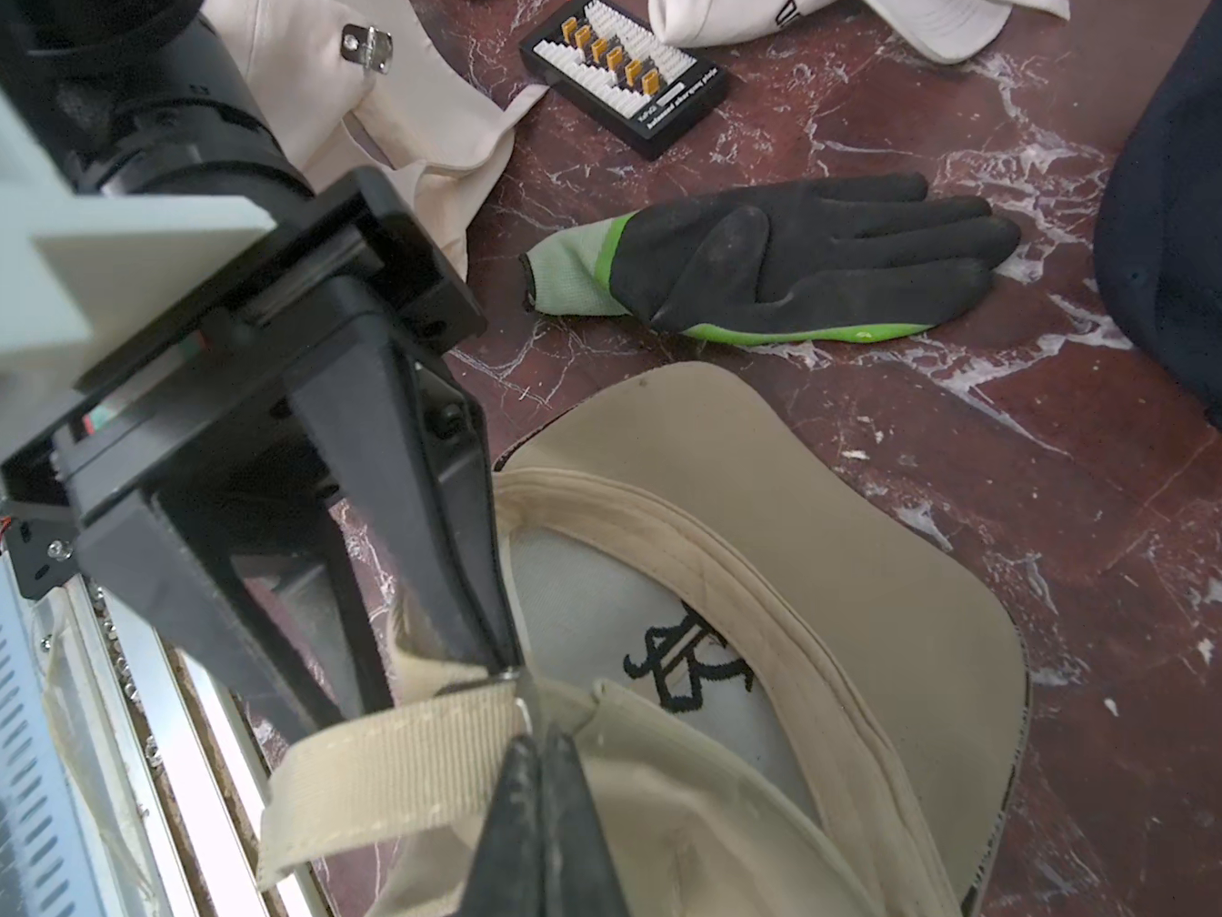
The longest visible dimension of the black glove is 24.0cm.
